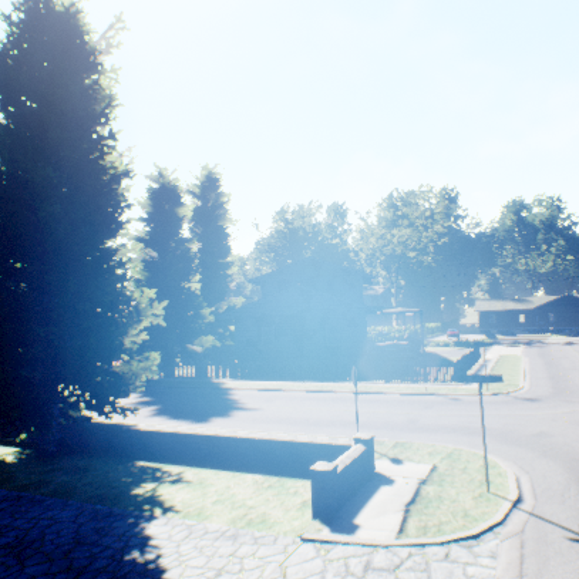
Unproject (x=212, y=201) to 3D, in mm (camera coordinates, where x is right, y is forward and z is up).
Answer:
(-10507, 64638, 12584)

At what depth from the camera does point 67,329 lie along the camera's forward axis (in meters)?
15.8

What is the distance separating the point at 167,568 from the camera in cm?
811

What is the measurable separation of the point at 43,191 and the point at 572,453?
17.5 m

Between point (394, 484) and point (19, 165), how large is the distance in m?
15.5

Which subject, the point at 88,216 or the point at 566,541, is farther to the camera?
the point at 88,216

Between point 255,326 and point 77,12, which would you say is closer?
point 77,12

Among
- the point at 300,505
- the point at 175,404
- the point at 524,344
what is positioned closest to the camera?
the point at 300,505

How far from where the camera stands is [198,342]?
3603cm

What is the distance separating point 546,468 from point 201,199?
2287 inches

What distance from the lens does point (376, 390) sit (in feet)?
79.4

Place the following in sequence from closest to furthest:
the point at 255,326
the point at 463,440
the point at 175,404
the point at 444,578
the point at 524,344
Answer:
1. the point at 444,578
2. the point at 463,440
3. the point at 175,404
4. the point at 255,326
5. the point at 524,344

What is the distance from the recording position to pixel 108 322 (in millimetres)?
15703

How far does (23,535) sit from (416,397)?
16.7m

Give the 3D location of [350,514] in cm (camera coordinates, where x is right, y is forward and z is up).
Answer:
(127, 934, -442)

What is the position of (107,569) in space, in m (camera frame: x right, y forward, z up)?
(-2.92, 8.24, -4.55)

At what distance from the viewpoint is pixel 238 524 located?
9550mm

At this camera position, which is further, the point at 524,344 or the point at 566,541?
the point at 524,344

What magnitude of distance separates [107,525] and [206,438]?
13.7 ft

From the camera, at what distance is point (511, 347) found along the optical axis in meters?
48.5

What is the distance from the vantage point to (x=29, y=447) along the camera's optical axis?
16937 millimetres

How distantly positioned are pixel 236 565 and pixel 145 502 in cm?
387

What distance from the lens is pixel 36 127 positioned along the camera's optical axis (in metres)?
15.6
